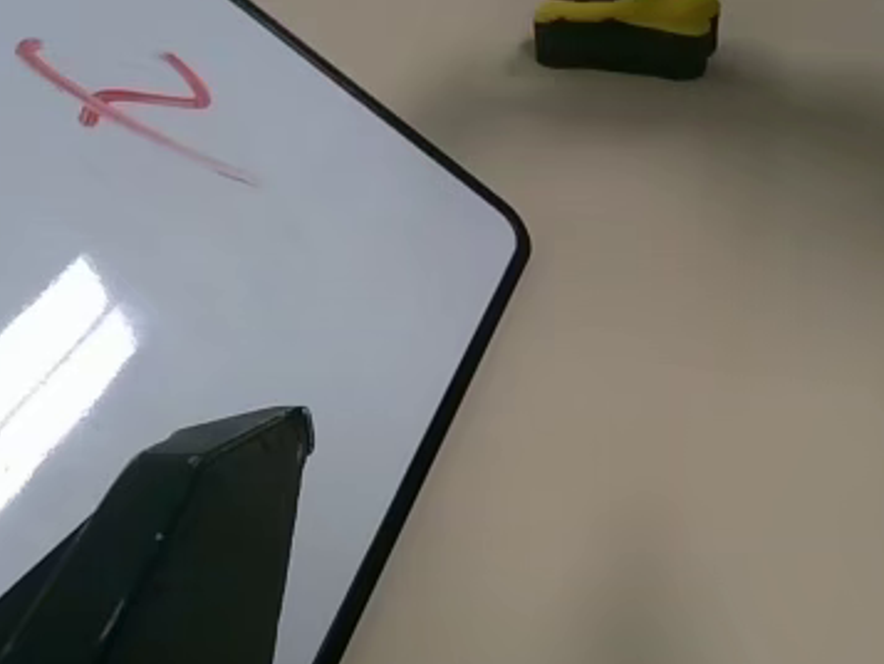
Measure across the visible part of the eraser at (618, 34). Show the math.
Actual size: about 6.6 cm
Edges: (536, 34), (716, 34)
Apparent size = 716 - 536 = 180 px
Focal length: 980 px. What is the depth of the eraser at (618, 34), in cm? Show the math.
Depth = focal length * actual size / apparent size = 980 * 6.6 / 180 = 35.9 cm
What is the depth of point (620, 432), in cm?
23.2
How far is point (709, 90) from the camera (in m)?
0.347
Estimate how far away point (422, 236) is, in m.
0.254
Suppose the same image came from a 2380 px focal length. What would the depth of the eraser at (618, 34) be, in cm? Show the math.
Depth = focal length * actual size / apparent size = 2380 * 6.6 / 180 = 87.3 cm
